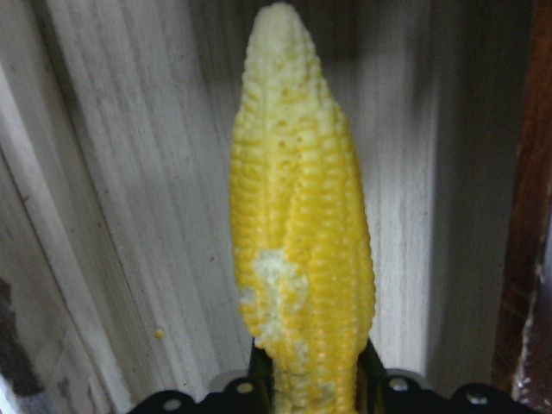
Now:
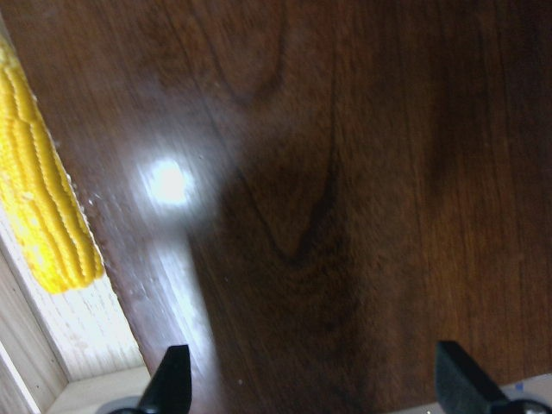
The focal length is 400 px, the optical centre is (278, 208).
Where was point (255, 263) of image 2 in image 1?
out of view
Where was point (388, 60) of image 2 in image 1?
out of view
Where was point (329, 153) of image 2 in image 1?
out of view
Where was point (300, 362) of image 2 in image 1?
out of view
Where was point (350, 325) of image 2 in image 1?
out of view
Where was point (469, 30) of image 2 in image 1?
out of view
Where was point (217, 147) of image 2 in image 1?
out of view
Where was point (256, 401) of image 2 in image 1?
out of view
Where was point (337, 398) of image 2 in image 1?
out of view
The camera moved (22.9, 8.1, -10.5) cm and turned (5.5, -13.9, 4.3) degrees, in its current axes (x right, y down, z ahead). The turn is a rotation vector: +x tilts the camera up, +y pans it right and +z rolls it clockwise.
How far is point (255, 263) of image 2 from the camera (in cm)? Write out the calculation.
Match in image 1: out of view, so can't triangulate
Estimated depth ≈ 22.2 cm
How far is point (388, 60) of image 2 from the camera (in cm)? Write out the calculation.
Match in image 1: out of view, so can't triangulate
Estimated depth ≈ 19.4 cm
